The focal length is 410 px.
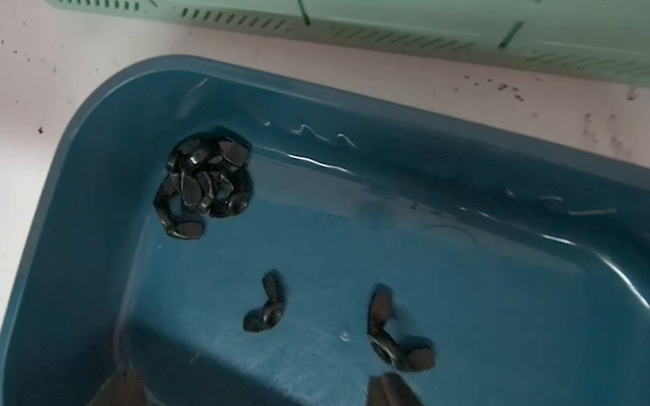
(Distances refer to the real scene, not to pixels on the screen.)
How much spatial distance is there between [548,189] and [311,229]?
0.095 m

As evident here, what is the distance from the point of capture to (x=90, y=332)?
0.604 feet

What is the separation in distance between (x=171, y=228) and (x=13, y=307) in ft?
0.234

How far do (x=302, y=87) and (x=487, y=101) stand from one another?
0.099 m

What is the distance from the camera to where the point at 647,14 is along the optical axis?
141 mm

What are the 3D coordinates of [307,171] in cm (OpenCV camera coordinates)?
(-1.0, -1.5, 19.8)

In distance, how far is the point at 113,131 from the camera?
15.7 cm

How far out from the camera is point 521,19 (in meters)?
0.153

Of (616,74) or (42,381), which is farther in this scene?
(616,74)

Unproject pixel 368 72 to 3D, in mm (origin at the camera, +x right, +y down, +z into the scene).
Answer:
(20, -59, 199)

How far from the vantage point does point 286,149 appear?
0.198m

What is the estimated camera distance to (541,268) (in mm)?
186

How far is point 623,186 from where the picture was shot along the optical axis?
0.415ft

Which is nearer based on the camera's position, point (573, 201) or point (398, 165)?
point (573, 201)

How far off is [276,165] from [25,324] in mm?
122

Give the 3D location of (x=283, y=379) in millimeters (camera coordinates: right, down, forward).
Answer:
(-21, 76, 196)

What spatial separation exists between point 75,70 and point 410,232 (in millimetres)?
203

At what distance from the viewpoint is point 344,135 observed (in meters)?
0.167

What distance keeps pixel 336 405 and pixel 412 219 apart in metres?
0.085

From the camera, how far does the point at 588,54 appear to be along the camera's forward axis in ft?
0.561
